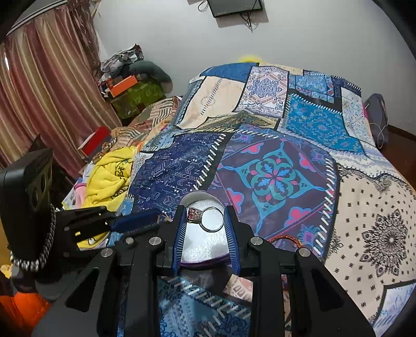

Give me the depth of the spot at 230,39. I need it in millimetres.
979
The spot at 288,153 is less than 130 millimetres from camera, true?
no
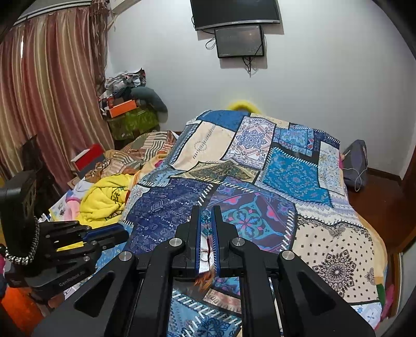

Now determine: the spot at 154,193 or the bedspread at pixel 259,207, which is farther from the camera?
spot at 154,193
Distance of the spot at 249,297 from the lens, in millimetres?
44
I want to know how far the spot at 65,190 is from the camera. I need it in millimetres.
1241
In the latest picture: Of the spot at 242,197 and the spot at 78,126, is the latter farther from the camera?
yes
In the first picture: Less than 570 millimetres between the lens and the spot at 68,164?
no
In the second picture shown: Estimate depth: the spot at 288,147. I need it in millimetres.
609
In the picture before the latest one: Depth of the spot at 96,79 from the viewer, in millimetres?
1452
